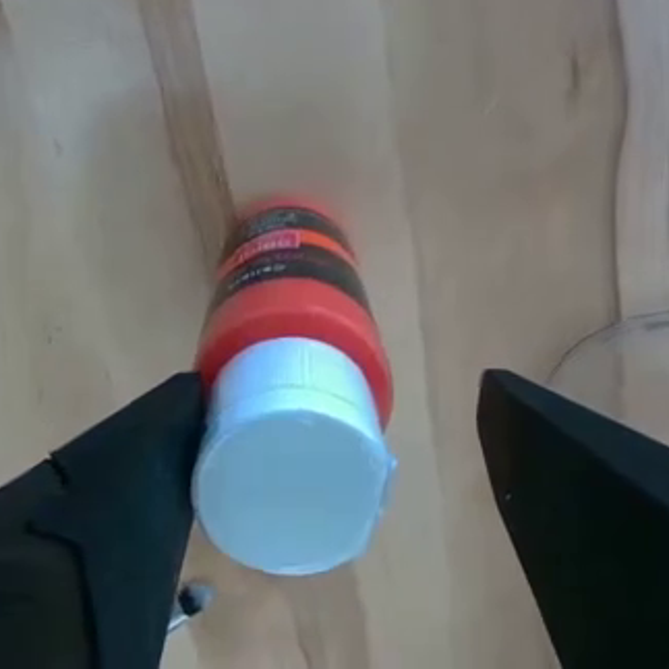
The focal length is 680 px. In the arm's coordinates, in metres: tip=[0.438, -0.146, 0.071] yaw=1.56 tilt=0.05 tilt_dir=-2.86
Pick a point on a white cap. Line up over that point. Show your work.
White cap: at (293, 471)
Spot straight below the gripper: (358, 403)
Offset right in the image: about -0.010 m
Offset up in the image: about 0.003 m
Image right, in the arm's axes = (cos(yaw), sin(yaw)) = (cos(1.56), sin(1.56)) = (0.011, 1.000)
Image up, in the arm's axes = (-sin(yaw), cos(yaw)) = (-1.000, 0.011)
Move = offset right * image right + offset up * image up = -0.010 * (0.011, 1.000) + 0.003 * (-1.000, 0.011) = (-0.003, -0.010) m
Target = tip + move = (0.438, -0.146) + (-0.003, -0.010) = (0.435, -0.156) m
Length of the move = sqrt((-0.003)^2 + (-0.010)^2) = 0.010 m
Already lined up (within 0.02 m)? 0.010 < 0.02, so yes
